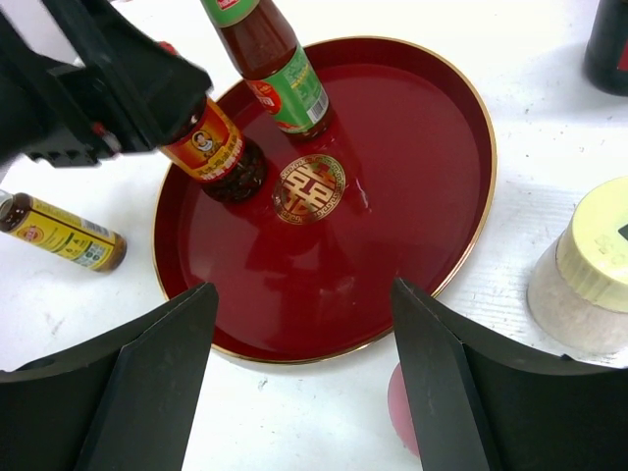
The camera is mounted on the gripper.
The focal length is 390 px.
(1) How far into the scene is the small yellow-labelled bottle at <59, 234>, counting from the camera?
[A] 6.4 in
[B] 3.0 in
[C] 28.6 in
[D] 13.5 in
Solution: [D] 13.5 in
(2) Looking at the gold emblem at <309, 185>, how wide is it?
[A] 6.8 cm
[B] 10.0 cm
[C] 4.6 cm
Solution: [A] 6.8 cm
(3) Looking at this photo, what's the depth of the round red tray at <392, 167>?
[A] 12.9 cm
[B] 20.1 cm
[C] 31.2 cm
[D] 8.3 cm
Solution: [C] 31.2 cm
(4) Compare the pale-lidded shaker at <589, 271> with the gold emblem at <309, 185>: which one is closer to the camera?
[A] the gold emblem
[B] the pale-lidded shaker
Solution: [B] the pale-lidded shaker
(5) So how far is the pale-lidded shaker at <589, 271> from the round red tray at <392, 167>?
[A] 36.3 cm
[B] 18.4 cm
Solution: [B] 18.4 cm
